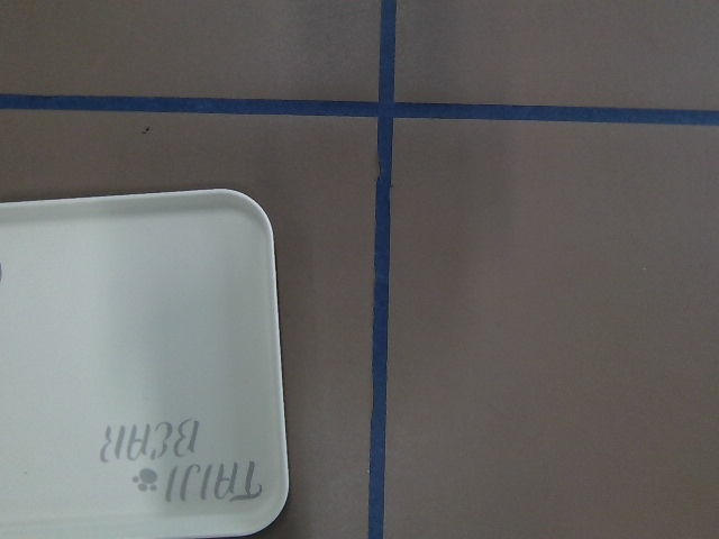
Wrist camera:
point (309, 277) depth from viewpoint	34.6 cm.
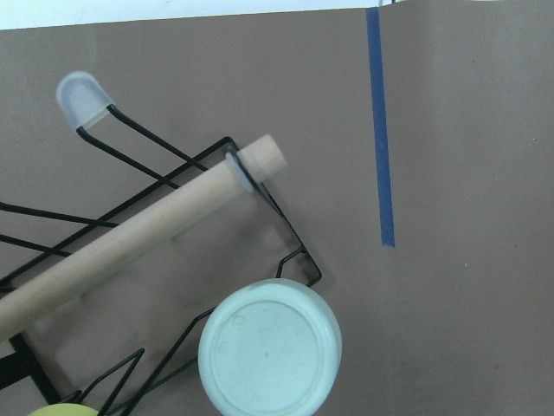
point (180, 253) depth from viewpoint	31.5 cm.
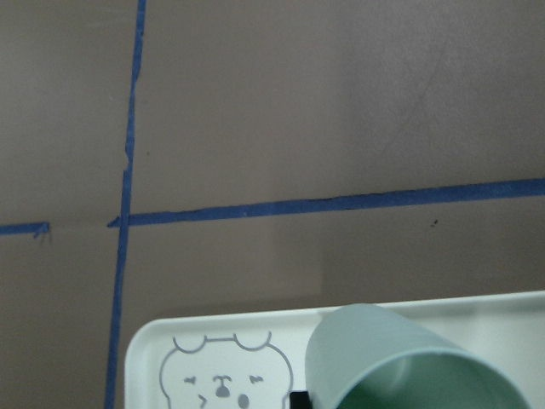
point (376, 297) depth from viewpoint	24.6 cm.
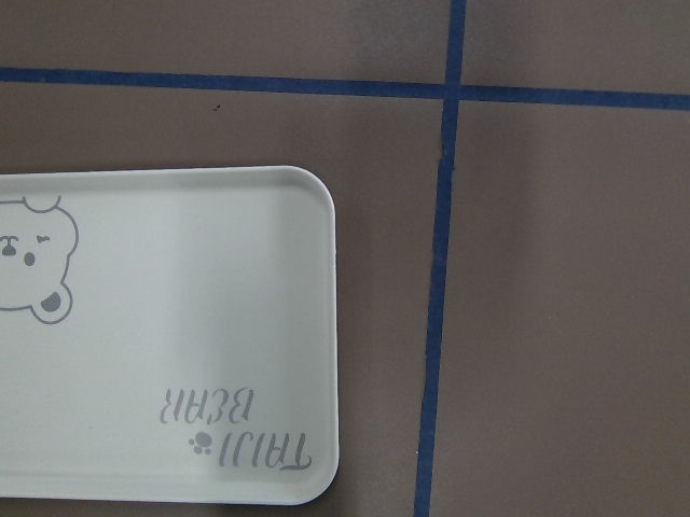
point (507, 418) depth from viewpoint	32.7 cm.
